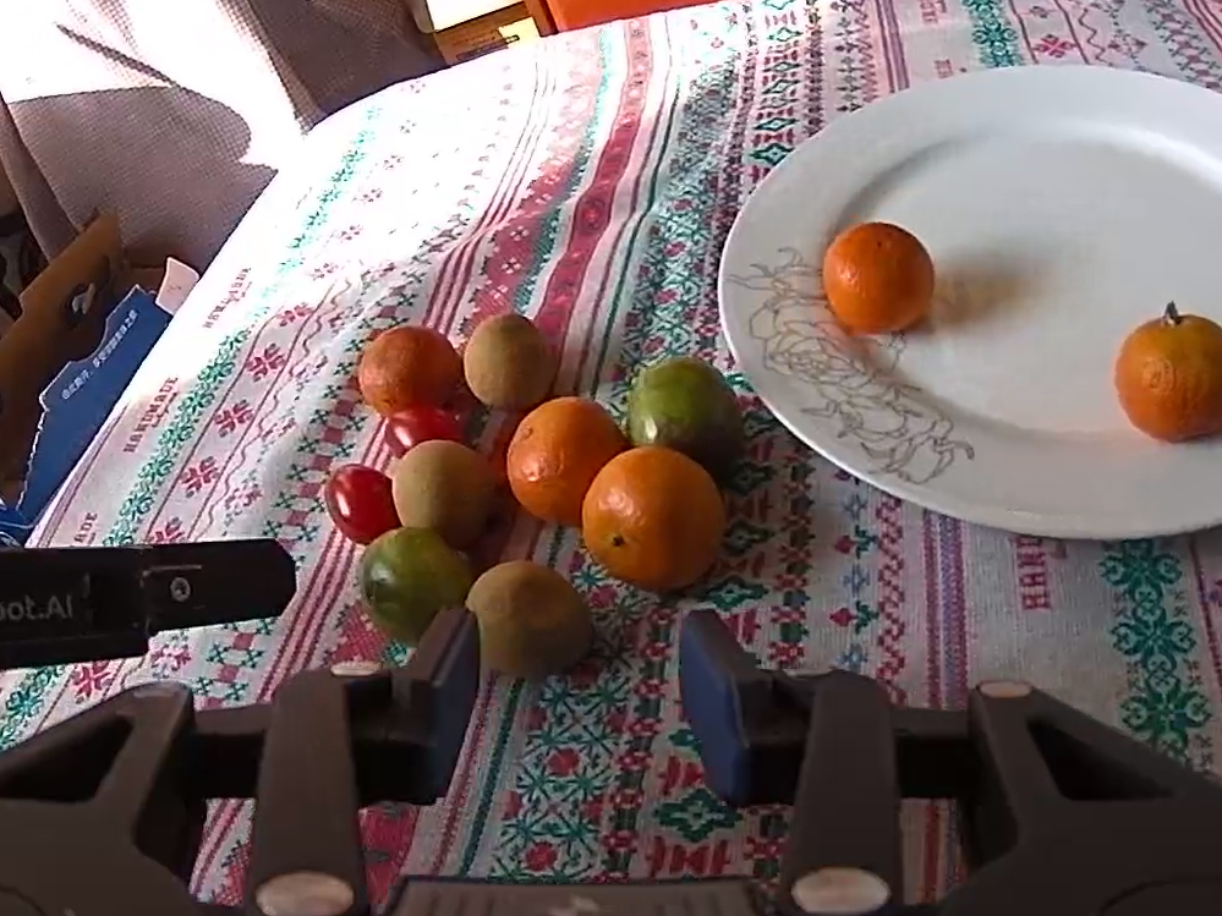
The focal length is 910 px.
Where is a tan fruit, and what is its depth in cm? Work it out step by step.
Location: (444, 483)
Endpoints: (393, 469), (492, 509)
Size in the image = sqrt((492 - 393)^2 + (509 - 469)^2) = 107 px
True size: about 2.8 cm
Depth = focal length * true size / size in the image = 910 * 2.8 / 107 = 23.8 cm
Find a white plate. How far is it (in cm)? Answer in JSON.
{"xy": [1069, 202], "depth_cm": 24.6}
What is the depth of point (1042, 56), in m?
0.314
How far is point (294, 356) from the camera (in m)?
0.343
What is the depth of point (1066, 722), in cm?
7.5
